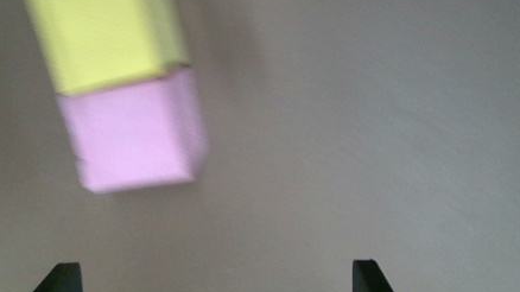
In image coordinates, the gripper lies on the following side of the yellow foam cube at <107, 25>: right.
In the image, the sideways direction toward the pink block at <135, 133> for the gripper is left.
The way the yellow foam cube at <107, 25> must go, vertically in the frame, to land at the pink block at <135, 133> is down.
